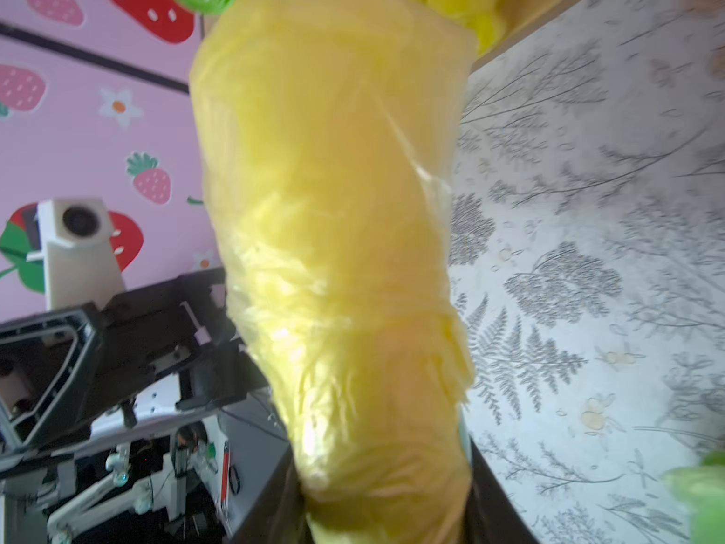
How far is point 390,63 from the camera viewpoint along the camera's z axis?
0.201 ft

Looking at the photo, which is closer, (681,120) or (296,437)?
(296,437)

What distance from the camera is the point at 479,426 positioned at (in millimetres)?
274

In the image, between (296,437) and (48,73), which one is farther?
(48,73)

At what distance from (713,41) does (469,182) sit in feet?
0.514

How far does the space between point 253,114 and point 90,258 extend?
208 mm

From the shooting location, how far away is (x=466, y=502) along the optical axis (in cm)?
6.9

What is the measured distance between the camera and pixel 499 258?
256 millimetres

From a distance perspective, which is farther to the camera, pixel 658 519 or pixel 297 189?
pixel 658 519

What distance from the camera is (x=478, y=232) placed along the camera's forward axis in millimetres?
270

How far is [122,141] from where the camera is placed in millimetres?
605

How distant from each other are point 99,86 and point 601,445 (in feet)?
2.721

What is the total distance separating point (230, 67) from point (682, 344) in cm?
25.2

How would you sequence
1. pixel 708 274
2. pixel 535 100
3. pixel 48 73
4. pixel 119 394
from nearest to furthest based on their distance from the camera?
1. pixel 708 274
2. pixel 119 394
3. pixel 535 100
4. pixel 48 73

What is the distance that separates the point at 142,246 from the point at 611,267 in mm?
768

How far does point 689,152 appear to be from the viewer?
168 mm

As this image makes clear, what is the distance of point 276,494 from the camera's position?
70mm

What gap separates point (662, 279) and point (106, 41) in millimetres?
823

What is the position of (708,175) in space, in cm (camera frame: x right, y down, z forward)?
(19.2, -5.0, 16.3)

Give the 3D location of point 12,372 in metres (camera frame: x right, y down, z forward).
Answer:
(-0.177, 0.048, 0.170)

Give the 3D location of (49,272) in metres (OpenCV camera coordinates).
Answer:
(-0.180, 0.000, 0.191)

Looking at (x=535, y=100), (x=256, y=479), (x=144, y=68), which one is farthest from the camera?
(x=256, y=479)

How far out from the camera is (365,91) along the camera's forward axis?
0.198ft
